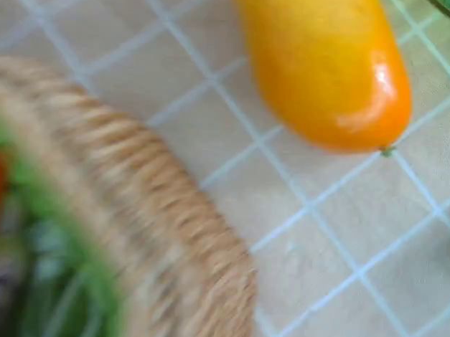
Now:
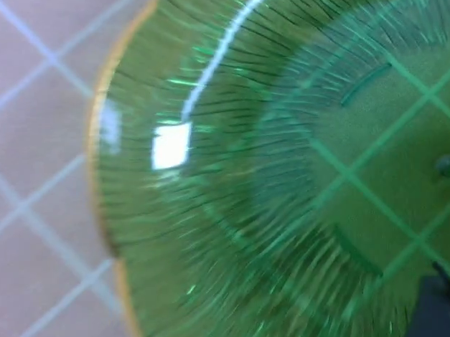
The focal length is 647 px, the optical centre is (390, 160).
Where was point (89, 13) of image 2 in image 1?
out of view
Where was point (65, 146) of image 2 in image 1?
out of view
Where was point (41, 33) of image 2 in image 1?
out of view
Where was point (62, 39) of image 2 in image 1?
out of view
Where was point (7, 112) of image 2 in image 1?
out of view
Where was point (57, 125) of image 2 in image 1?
out of view
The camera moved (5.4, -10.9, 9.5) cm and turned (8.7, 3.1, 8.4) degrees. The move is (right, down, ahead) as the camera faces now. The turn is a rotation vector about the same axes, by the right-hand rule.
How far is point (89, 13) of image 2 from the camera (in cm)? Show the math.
Same point in image 1: out of view, so can't triangulate
Depth ≈ 27.2 cm
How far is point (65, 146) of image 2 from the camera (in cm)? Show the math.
Same point in image 1: out of view, so can't triangulate
Depth ≈ 25.6 cm
